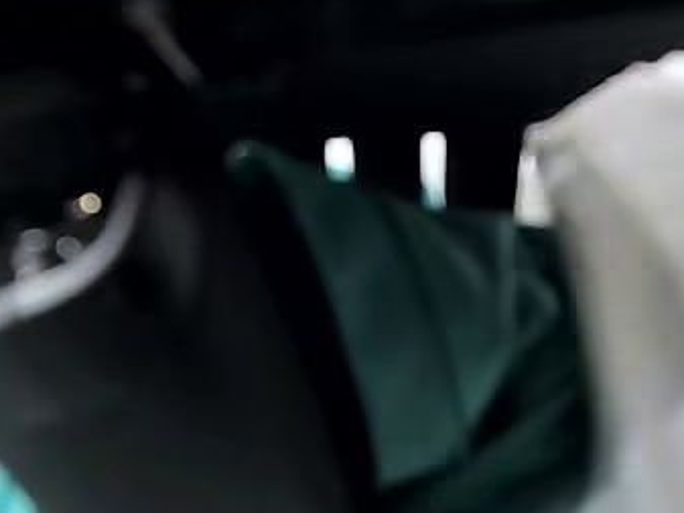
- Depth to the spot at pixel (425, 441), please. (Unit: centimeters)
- 8.6 cm
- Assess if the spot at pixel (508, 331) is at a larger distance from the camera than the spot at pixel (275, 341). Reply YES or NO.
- YES
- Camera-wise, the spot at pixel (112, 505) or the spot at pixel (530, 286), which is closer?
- the spot at pixel (112, 505)
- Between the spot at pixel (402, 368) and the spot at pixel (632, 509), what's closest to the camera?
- the spot at pixel (402, 368)
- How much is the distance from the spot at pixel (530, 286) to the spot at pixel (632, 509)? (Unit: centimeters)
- 6.8 cm
